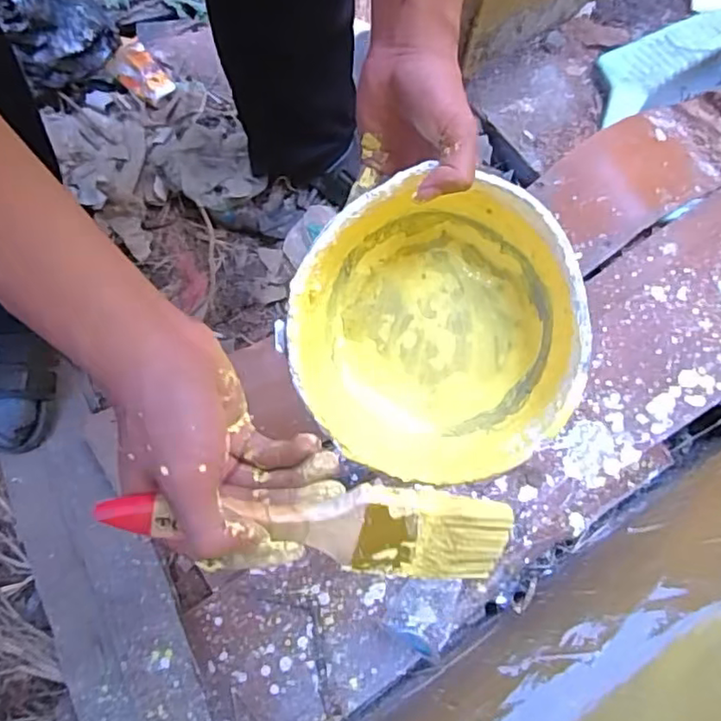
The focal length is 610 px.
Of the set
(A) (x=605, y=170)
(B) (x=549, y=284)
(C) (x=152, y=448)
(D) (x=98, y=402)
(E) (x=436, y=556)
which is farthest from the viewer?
(A) (x=605, y=170)

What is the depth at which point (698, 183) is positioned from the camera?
2.719 feet

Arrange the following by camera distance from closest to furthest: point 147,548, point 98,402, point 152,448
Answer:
point 152,448 → point 147,548 → point 98,402

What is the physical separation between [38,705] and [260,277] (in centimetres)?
53.2

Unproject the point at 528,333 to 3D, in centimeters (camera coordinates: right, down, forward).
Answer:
(12.1, -1.9, 43.8)

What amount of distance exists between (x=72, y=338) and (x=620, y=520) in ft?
2.215

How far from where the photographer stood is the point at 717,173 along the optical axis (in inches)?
33.57

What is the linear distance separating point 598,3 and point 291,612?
101.0cm

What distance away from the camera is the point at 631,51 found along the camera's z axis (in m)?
0.897

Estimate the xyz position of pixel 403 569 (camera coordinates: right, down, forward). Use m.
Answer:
(0.020, 0.099, 0.291)

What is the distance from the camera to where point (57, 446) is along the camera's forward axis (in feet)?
2.289

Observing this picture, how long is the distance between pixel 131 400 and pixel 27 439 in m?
0.538

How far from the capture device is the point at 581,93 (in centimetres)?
90.5

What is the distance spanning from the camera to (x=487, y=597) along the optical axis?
0.692 meters

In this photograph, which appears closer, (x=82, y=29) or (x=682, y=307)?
(x=682, y=307)

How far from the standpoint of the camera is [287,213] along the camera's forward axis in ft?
2.823

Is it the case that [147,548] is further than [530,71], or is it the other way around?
[530,71]

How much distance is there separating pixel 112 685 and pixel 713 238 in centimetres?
86.4

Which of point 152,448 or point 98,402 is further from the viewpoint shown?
point 98,402

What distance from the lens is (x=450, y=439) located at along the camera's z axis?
45.0 centimetres

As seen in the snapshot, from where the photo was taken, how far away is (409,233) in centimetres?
44.8

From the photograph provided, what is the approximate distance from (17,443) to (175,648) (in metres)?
0.297

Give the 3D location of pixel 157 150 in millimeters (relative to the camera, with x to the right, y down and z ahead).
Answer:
(-285, -295, 840)
